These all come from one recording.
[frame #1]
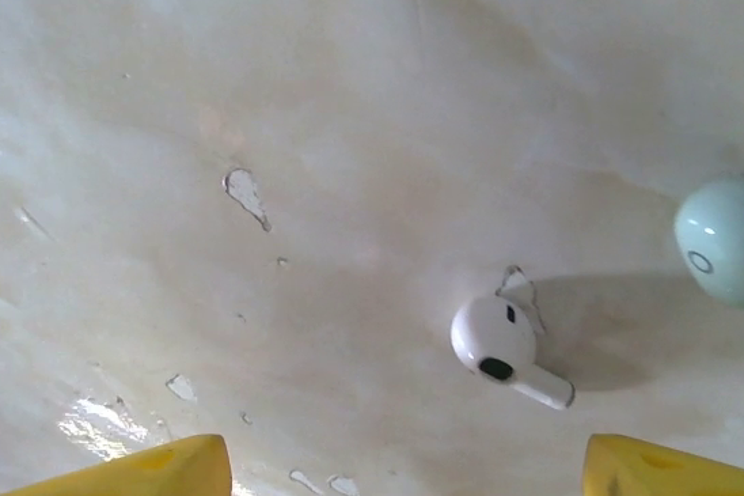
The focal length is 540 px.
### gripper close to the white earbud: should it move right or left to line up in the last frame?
right

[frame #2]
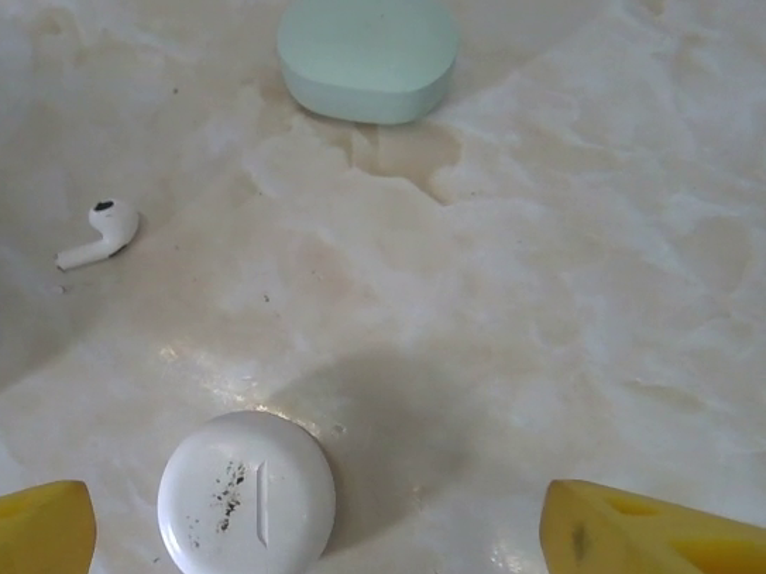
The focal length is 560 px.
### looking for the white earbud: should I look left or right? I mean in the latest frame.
left

